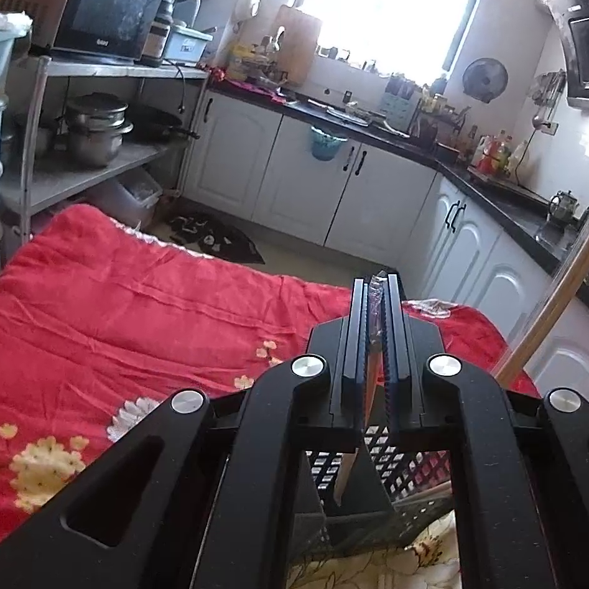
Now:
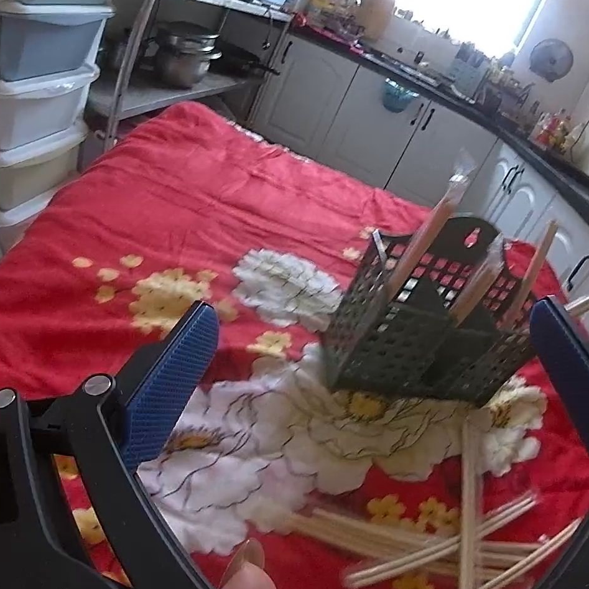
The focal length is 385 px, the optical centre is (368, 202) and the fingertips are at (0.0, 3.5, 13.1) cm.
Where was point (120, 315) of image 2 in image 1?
[5, 492]
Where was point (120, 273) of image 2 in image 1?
out of view
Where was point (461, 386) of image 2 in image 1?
[371, 541]
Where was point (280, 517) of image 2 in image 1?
out of view
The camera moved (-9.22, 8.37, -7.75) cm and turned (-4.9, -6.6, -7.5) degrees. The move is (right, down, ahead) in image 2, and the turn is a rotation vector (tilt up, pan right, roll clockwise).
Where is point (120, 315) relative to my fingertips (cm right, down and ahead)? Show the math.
Same point in image 1: (5, 492)
Lens distortion: too large to triangulate
Depth ≈ 24.1 cm
Right of the camera ≈ -19.0 cm
Down from the camera ≈ 8.6 cm
From the fingertips = (right, down, depth) - fingertips = (-19.0, 8.6, 24.1) - (0.0, 3.5, 13.1) = (-19.0, 5.1, 11.0) cm
Between the fingers? no
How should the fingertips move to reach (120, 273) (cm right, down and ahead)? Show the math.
Same point in image 1: out of view, so can't triangulate
Depth ≈ 26.9 cm
Right of the camera ≈ -20.8 cm
Down from the camera ≈ 5.9 cm
From the fingertips = (right, down, depth) - fingertips = (-20.8, 5.9, 26.9) - (0.0, 3.5, 13.1) = (-20.8, 2.4, 13.8) cm
Between the fingers? no
